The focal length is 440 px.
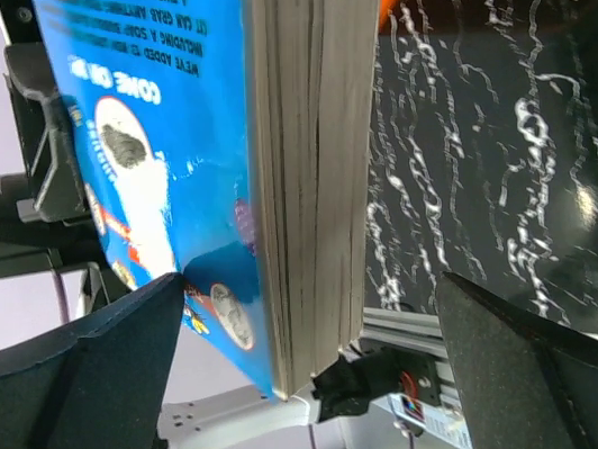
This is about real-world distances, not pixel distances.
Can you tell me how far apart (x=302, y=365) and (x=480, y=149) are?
36.2cm

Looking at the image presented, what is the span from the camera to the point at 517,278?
1.337 ft

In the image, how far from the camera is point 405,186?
550 millimetres

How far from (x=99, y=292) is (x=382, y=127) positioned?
39.1cm

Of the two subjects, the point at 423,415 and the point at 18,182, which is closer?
the point at 18,182

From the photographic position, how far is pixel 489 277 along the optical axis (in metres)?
0.44

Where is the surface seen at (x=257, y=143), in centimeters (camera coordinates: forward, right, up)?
(9.3, -0.9, 1.7)

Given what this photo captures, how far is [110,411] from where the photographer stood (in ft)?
0.32

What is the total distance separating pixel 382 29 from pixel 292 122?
0.49 m

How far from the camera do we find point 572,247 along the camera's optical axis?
349mm

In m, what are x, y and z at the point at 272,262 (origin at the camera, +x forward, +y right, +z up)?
(0.106, -0.006, -0.009)

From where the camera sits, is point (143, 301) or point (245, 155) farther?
point (143, 301)

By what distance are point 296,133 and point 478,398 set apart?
0.08 m

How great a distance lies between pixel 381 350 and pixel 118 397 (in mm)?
591

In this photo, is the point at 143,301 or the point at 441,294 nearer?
the point at 143,301

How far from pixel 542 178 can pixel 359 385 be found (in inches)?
14.23

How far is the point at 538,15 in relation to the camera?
1.109ft

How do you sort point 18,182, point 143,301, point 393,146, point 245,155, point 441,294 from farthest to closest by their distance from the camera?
point 393,146
point 18,182
point 441,294
point 143,301
point 245,155

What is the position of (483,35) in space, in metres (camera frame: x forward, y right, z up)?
(0.392, 0.168, 0.172)

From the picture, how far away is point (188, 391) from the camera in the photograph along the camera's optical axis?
833 millimetres

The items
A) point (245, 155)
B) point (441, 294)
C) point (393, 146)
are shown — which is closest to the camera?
point (245, 155)

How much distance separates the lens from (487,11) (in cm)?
38.3

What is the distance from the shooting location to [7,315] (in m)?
0.73
